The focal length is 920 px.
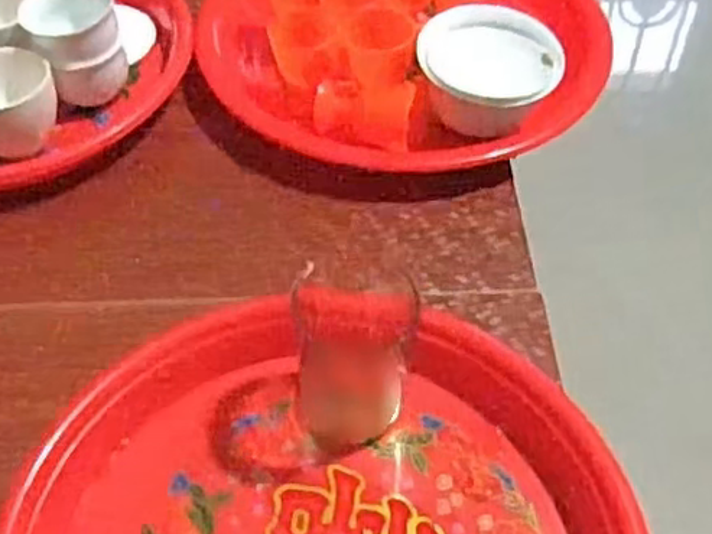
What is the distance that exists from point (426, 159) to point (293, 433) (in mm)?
188

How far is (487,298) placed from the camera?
0.487 m

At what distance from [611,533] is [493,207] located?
0.203 metres

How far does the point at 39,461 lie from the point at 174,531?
0.064m

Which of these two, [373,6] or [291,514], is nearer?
[291,514]

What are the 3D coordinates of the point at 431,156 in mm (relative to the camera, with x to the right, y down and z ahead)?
(44, -64, 536)

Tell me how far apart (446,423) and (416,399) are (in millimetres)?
18

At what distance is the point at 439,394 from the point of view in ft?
1.438

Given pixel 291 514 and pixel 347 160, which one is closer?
pixel 291 514

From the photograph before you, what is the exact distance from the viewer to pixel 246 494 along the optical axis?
41.4 centimetres

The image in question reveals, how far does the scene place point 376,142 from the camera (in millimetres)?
536

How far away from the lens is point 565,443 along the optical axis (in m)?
0.406

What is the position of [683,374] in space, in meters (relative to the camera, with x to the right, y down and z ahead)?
(0.473, 0.154, 1.349)

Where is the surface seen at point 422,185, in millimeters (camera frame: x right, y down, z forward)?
(39, -48, 539)

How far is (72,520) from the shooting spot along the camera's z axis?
394 millimetres

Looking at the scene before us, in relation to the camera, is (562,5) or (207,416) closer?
(207,416)

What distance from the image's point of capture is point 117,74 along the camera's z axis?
0.557 metres

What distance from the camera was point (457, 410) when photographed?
43.5 cm

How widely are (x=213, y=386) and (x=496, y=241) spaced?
0.570ft

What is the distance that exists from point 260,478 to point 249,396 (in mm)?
41

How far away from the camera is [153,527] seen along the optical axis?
0.400 m
